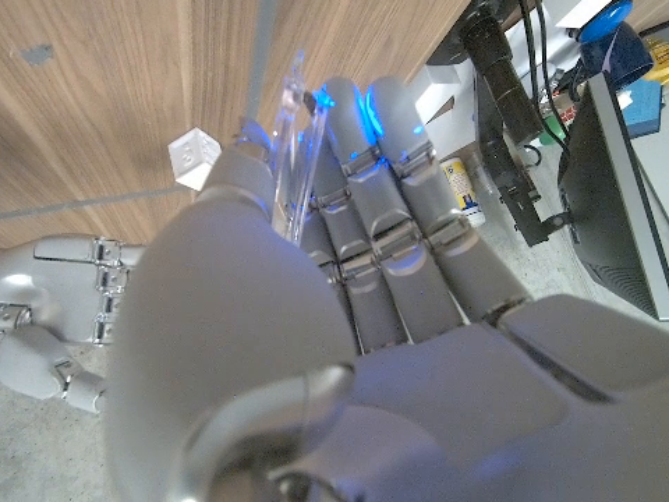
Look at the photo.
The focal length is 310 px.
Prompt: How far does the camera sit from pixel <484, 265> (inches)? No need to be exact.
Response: 4in from the camera.

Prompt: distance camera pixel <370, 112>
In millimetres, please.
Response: It's 119mm away.

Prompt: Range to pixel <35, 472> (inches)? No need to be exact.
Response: 20in from the camera.

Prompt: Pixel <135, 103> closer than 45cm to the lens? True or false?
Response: True.

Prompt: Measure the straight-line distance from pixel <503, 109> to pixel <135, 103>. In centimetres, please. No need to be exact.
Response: Looks like 48cm.

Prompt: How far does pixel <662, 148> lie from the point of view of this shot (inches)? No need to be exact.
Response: Close to 65in.

